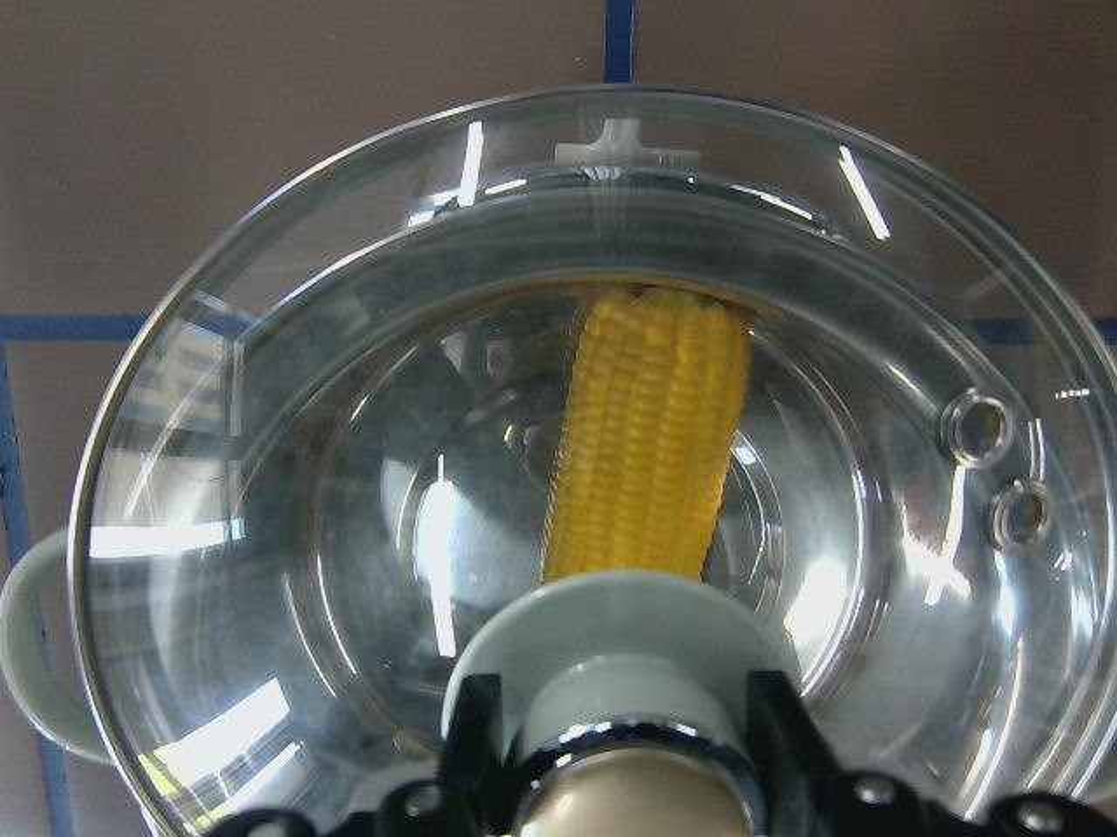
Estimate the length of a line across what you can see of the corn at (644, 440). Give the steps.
Real size ≈ 4.7 cm
Edges: (564, 426), (727, 456)
Size in pixels = √((727 - 564)² + (456 - 426)²) = 166 px
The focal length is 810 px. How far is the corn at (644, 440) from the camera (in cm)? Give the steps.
Depth = focal length · real size / size in pixels = 810 · 4.7 / 166 = 22.9 cm
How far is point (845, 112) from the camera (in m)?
0.292
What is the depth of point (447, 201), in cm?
18.5
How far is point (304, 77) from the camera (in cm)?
28.9
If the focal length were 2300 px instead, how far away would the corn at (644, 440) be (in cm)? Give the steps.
Depth = focal length · real size / size in pixels = 2300 · 4.7 / 166 = 65.1 cm
